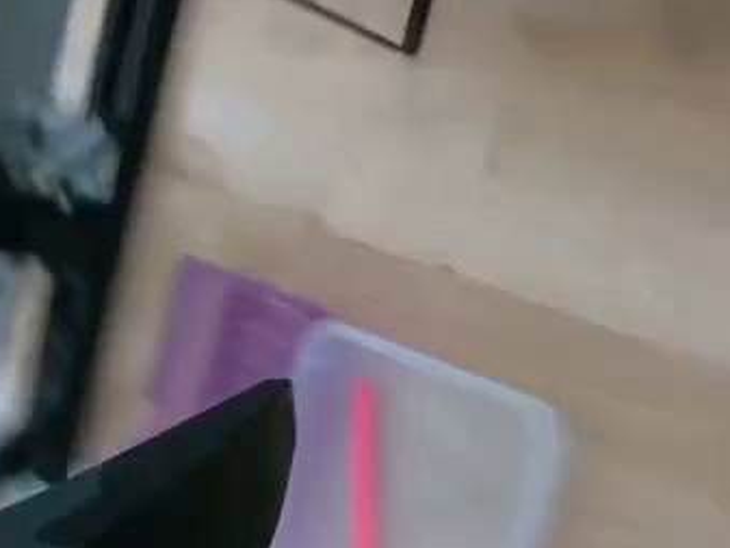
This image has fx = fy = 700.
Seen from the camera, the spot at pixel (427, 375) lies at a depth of 32 centimetres.
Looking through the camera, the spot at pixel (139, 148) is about 53 centimetres away.
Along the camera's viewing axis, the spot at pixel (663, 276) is 25 centimetres out.
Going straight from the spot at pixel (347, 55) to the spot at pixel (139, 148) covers 21 centimetres.
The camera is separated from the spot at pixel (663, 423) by 25 centimetres.
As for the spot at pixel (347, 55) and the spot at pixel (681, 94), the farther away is the spot at pixel (347, 55).
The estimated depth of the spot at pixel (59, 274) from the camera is 55 centimetres.
